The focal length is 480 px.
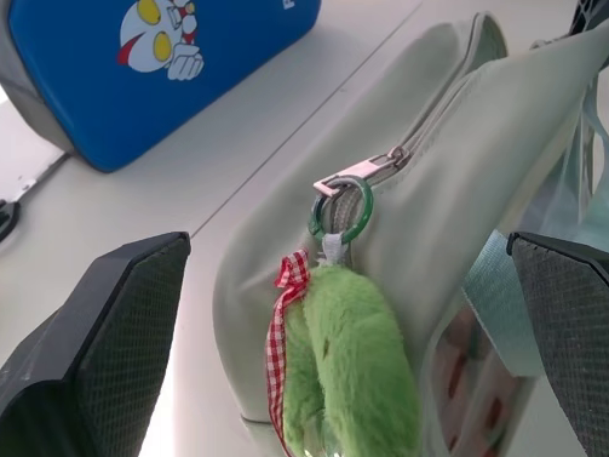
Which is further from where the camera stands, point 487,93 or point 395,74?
point 395,74

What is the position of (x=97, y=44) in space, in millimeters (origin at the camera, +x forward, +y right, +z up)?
(393, -173, 154)

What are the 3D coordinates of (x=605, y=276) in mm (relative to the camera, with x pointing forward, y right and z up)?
(74, 47, -8)

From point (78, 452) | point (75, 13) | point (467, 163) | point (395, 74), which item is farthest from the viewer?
point (75, 13)

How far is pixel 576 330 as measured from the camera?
79 millimetres

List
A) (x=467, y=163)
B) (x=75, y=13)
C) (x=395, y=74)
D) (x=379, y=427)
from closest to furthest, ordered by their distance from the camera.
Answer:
(x=379, y=427) → (x=467, y=163) → (x=395, y=74) → (x=75, y=13)

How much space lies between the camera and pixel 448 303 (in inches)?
4.64

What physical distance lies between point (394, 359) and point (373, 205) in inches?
1.86

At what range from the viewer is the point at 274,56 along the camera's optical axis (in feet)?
1.842

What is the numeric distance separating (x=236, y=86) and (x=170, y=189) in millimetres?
164

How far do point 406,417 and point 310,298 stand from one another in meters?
0.035

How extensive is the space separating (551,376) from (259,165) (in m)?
0.377

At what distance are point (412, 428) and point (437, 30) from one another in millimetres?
195

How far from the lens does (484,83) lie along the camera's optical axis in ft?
0.533

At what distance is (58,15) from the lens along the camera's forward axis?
1.187 feet

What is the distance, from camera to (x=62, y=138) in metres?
0.433

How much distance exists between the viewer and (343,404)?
3.61 inches

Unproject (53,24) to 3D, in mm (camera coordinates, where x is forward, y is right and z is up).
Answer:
(362, -193, 157)

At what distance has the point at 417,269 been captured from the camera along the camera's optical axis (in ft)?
0.403

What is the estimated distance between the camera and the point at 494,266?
12.2 centimetres

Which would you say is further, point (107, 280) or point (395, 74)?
point (395, 74)

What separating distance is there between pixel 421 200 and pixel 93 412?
0.097 metres

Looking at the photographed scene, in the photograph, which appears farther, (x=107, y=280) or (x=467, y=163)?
(x=467, y=163)
